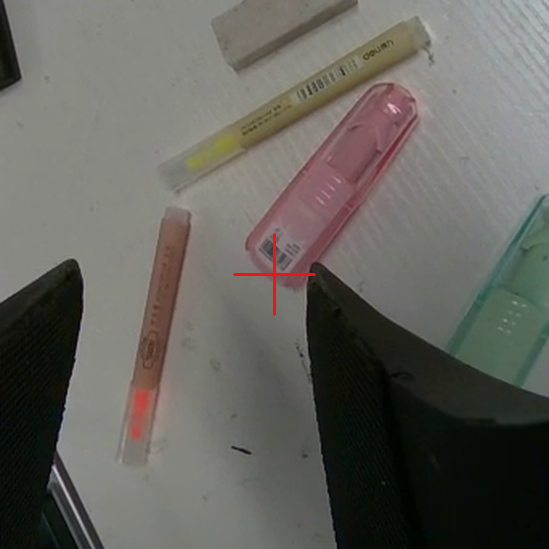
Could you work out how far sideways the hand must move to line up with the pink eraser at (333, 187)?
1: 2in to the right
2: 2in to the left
1
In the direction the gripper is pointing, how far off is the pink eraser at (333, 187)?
3in.
